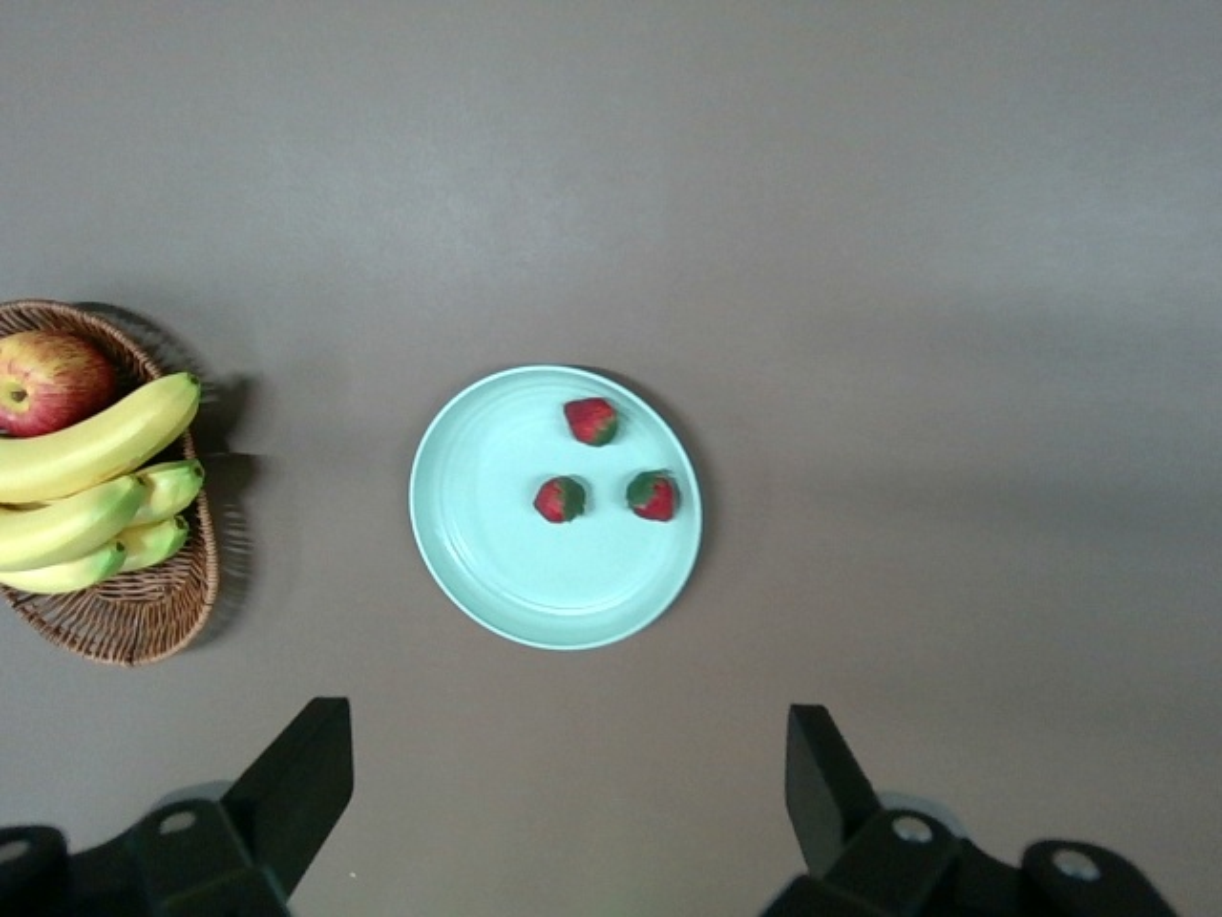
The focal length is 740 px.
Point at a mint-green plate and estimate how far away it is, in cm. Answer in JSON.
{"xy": [579, 583], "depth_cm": 52.1}
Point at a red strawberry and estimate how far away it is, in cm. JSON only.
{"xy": [592, 419], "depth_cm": 46.8}
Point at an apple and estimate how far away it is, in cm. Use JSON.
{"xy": [58, 381], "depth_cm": 47.7}
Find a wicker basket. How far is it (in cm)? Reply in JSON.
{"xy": [134, 619], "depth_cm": 58.3}
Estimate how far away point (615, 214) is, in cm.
46.2
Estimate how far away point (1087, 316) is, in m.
0.434
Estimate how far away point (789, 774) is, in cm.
14.9
